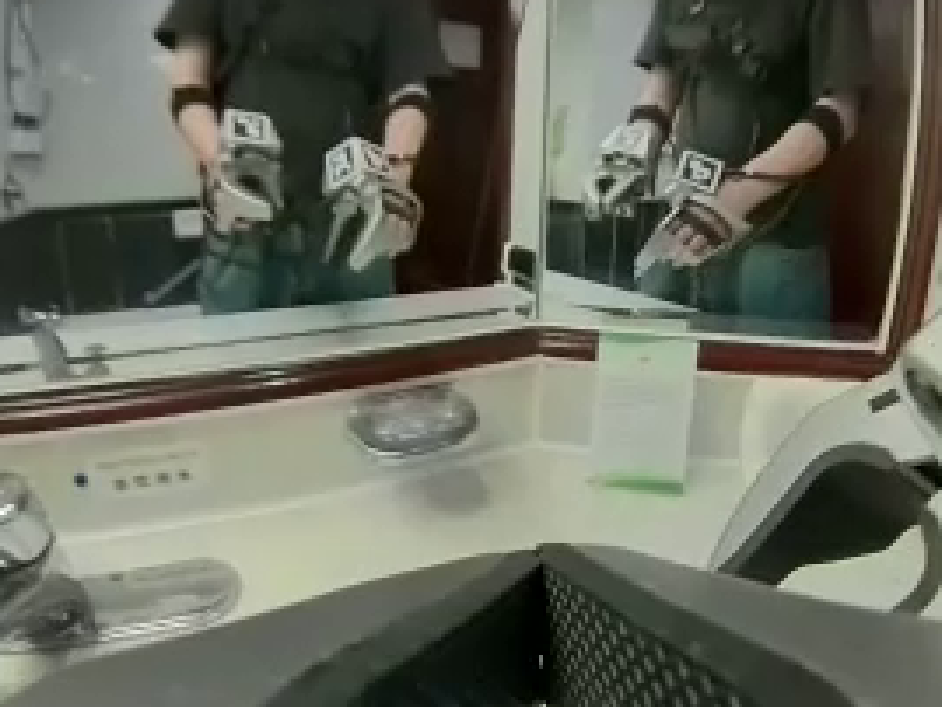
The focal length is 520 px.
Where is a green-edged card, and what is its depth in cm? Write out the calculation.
Pixel: (639, 407)
Opposite edges: (591, 405), (693, 414)
Size in the image = sqrt((693 - 591)^2 + (414 - 405)^2) = 102 px
Physical size ≈ 9.4 cm
Distance = focal length * physical size / size in the image = 520 * 9.4 / 102 = 47.9 cm
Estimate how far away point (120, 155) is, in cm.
189.5
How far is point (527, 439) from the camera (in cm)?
54.2
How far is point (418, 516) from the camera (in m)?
0.427
